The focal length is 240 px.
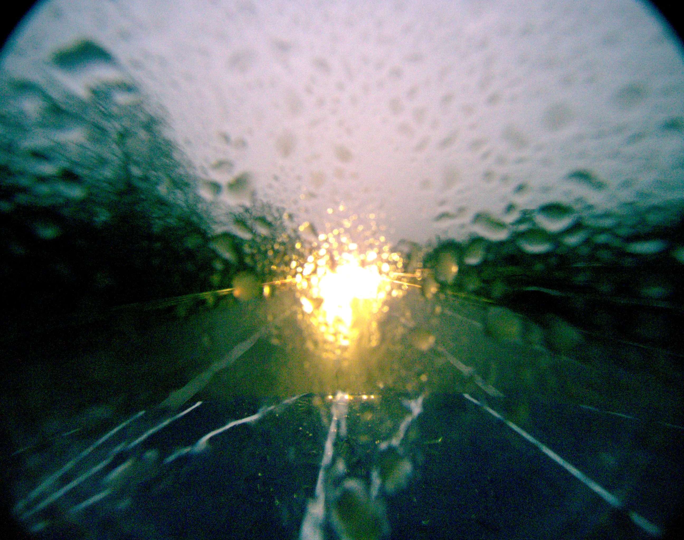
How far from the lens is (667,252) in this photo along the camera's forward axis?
42.2 metres

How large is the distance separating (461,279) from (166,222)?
3096cm

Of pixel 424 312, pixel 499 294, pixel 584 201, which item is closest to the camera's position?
pixel 424 312

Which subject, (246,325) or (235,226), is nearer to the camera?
(246,325)

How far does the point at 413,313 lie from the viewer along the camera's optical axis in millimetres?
8678

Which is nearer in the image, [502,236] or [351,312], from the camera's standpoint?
[351,312]

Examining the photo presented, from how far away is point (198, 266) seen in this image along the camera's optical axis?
16.6m

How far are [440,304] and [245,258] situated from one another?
166 ft

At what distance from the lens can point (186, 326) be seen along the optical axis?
7.86 meters

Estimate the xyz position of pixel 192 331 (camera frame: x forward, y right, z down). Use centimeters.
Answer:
(723, -454, 175)

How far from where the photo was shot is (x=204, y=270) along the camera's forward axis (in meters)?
17.2

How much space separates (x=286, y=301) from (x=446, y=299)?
8.44 meters

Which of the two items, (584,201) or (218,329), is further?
(584,201)

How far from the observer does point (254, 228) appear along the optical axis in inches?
2195

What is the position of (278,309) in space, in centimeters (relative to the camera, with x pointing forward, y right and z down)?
(1089, -296, 166)

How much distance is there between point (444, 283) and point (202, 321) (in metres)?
16.1

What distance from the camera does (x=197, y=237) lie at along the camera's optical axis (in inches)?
1364

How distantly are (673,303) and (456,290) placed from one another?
9.15m

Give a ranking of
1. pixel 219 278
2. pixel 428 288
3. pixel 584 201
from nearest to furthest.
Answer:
pixel 428 288
pixel 219 278
pixel 584 201

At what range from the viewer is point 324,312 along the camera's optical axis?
9685mm

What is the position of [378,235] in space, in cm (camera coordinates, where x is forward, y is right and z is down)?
(284, 41, -44)

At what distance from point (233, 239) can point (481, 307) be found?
55.8 m

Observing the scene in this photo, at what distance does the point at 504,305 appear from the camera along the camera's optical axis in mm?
9181
